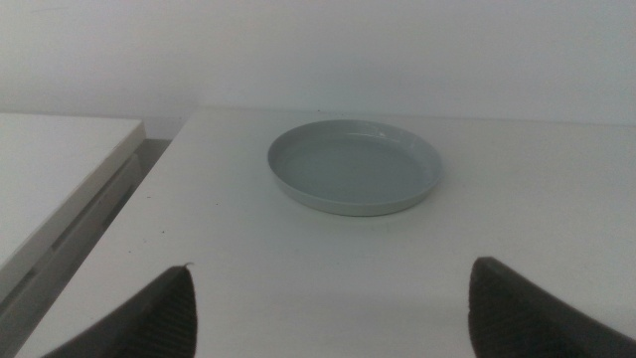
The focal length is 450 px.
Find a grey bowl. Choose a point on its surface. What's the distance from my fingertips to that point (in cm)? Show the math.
Where the fingertips would meet: pixel (337, 289), depth ≈ 11.9 cm
Grey bowl: pixel (356, 168), depth ≈ 48.3 cm
Forward = object depth − fingertip depth = 48.3 − 11.9 = 36.4 cm
Right of the fingertips ≈ 3.2 cm
Down from the fingertips ≈ -4.2 cm
Distance = √(forward² + right² + down²) = √(36.4² + 3.2² + (-4.2)²) = 36.8 cm
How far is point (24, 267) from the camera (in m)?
0.365
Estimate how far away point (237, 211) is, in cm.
41.4
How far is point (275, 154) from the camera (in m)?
0.480
